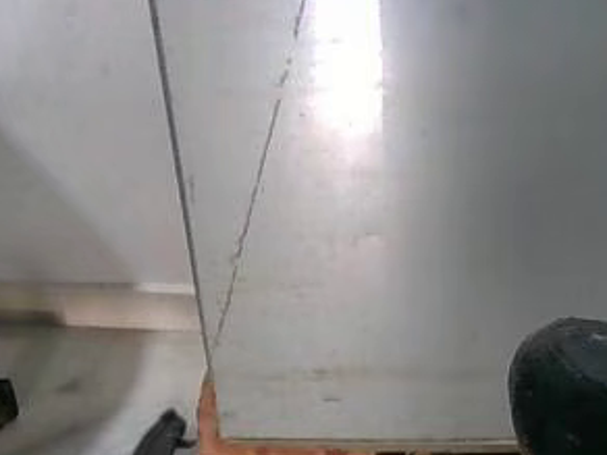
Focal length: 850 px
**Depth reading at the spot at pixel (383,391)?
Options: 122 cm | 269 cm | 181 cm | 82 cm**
82 cm

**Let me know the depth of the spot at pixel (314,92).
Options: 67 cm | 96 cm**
67 cm

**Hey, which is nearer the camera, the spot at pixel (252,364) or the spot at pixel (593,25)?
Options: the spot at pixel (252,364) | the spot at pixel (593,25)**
the spot at pixel (593,25)

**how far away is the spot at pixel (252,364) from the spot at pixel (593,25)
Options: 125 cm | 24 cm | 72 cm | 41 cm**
41 cm

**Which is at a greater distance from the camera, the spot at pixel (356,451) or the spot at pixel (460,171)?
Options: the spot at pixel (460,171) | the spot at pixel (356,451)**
the spot at pixel (356,451)

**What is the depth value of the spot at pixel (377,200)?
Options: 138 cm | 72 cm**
72 cm

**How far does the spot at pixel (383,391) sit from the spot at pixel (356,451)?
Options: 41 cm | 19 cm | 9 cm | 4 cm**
9 cm

